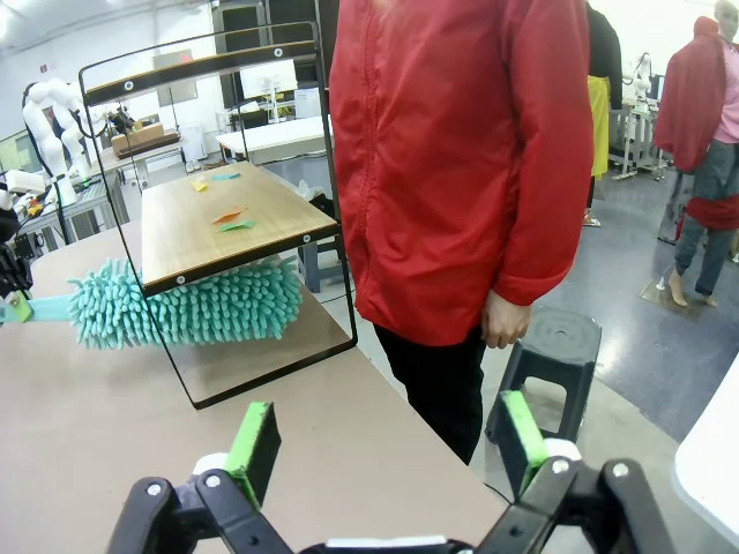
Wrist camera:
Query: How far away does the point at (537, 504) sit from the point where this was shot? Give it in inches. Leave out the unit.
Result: 3.2
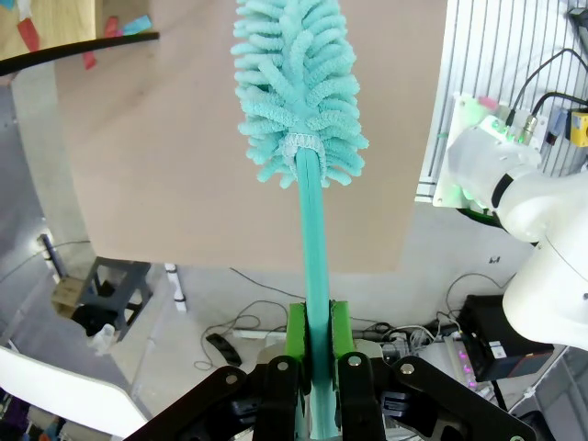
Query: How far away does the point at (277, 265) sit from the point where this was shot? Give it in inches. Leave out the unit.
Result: 23.5
